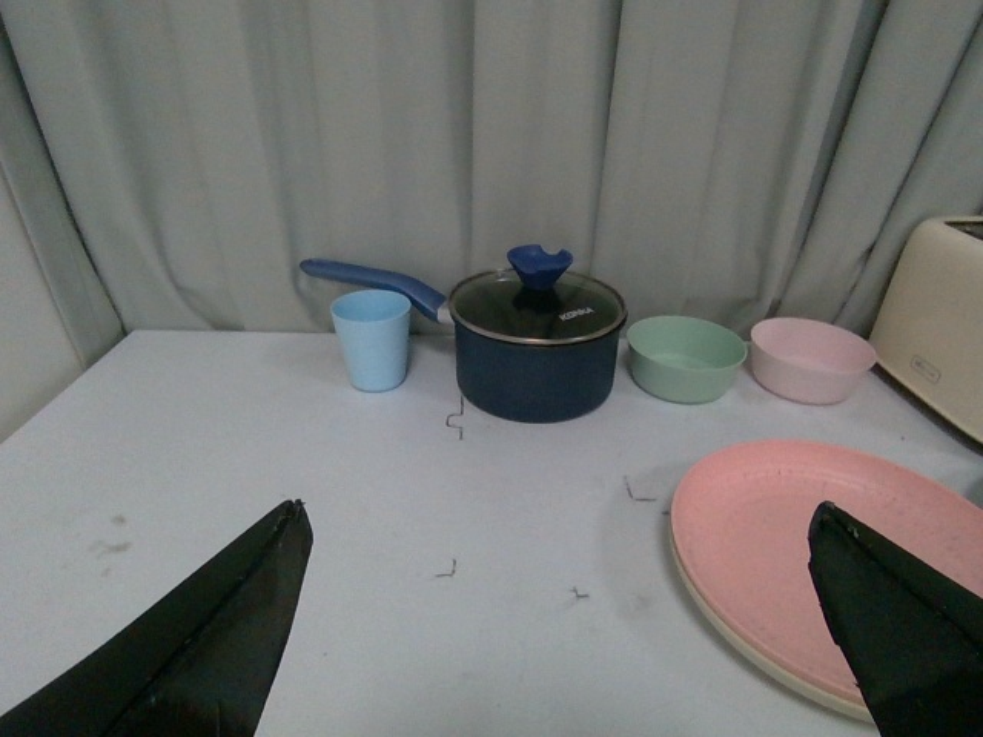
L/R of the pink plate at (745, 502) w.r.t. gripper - Right
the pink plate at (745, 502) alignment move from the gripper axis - Right by 18.3 centimetres, down by 24.2 centimetres
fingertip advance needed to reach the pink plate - 27.3 centimetres
